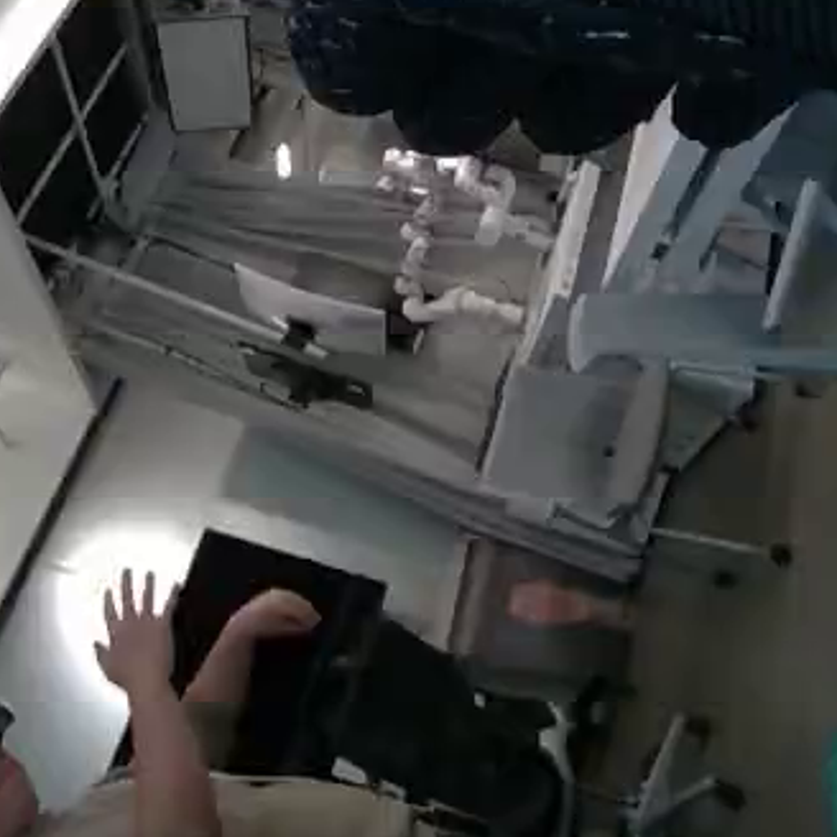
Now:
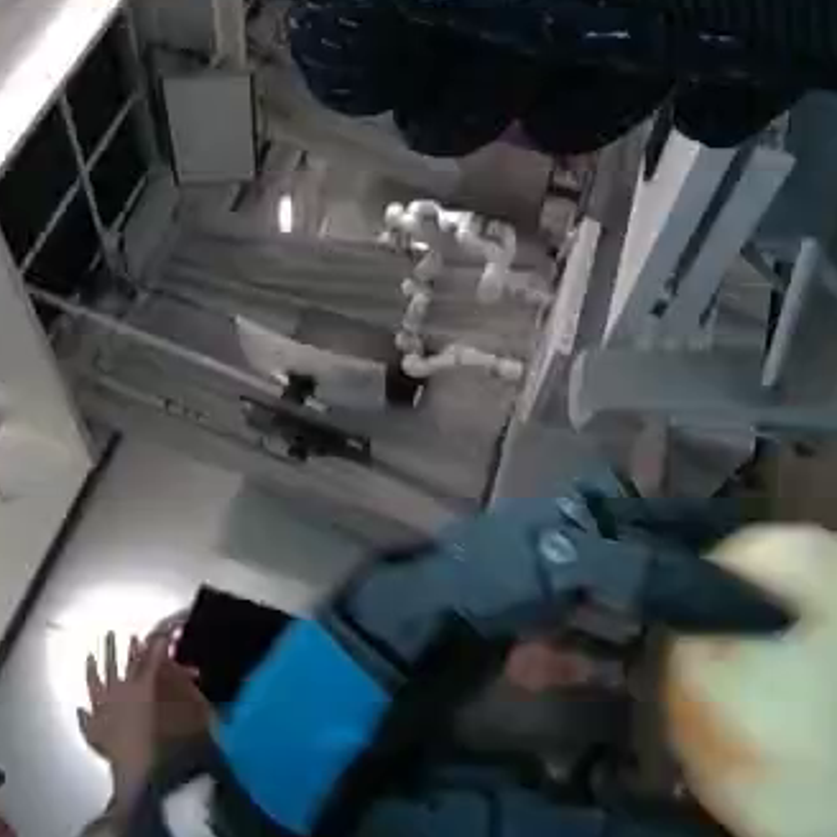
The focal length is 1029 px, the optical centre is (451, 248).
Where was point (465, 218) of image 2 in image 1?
[464, 162]
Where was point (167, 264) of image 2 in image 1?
[164, 211]
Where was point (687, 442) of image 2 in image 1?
[687, 384]
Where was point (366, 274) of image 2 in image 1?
[365, 219]
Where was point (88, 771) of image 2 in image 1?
[99, 707]
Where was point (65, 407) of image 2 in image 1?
[66, 355]
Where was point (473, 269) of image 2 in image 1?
[472, 213]
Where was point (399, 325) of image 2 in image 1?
[398, 270]
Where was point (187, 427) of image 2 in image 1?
[189, 373]
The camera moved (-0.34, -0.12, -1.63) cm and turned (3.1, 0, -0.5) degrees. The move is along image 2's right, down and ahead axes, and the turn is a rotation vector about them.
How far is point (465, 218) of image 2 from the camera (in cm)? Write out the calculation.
Same point in image 1: (464, 162)
Lens distortion: small
With the camera's turn undone = (464, 162) rotated by (-3.1, 0, 0.5) degrees = (464, 218)
Disparity in x = 464 − 465 = -1 px, too small to triangulate
Depth ≈ 402.4 cm
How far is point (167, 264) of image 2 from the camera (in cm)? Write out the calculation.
Same point in image 1: (164, 211)
Lens distortion: small
With the camera's turn undone = (164, 211) rotated by (-3.1, 0, 0.5) degrees = (164, 264)
Disparity in x = 164 − 167 = -3 px, too small to triangulate
Depth ≈ 456.8 cm
